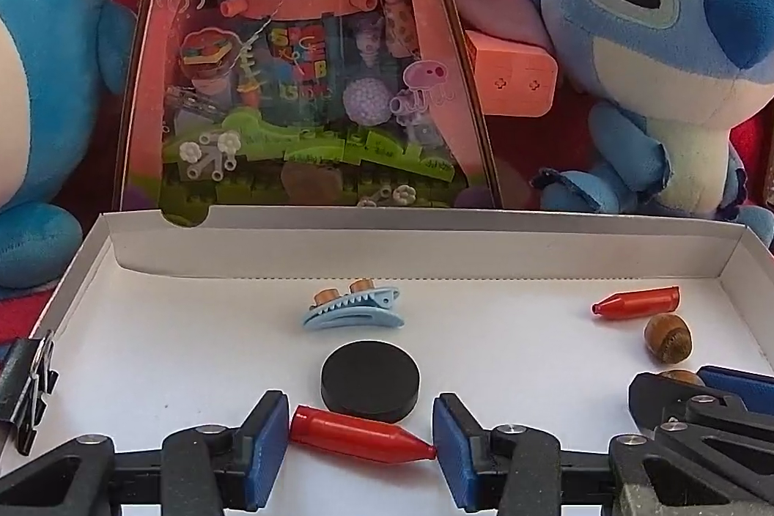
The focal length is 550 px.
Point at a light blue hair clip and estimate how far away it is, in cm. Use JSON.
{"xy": [355, 308], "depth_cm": 19.7}
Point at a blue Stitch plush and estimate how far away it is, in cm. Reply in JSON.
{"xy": [668, 24], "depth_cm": 18.0}
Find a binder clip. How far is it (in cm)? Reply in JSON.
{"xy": [20, 398], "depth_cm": 13.3}
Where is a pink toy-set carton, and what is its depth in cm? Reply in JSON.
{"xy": [295, 31], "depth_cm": 20.4}
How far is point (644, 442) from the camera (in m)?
0.092
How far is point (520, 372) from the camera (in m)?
0.192
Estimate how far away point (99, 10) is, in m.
0.193
